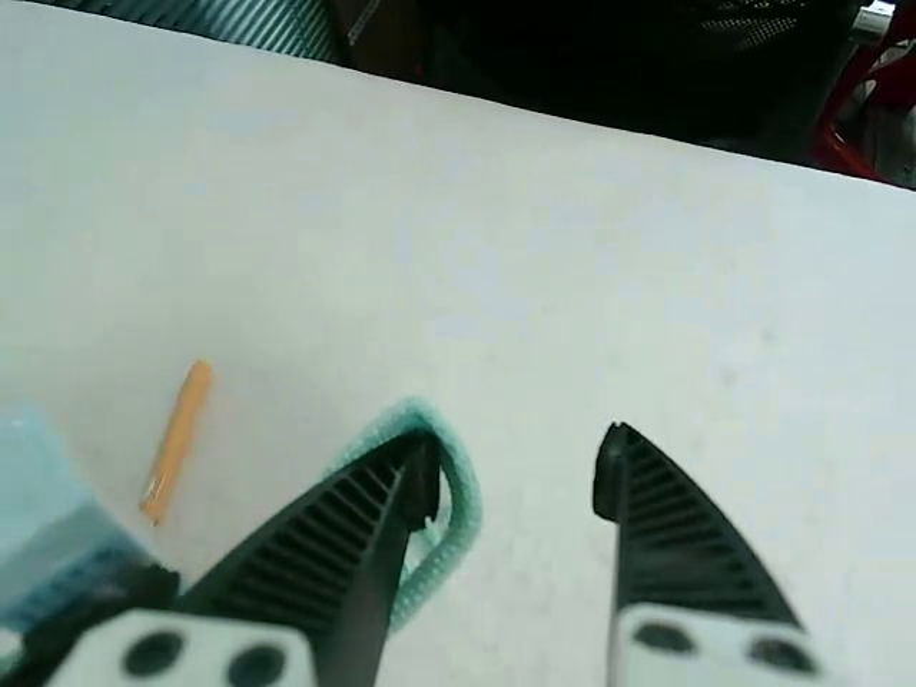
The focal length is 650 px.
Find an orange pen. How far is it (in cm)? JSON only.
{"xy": [175, 437], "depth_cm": 32.6}
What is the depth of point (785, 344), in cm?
34.1
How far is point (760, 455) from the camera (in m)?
0.317
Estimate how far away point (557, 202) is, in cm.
38.4
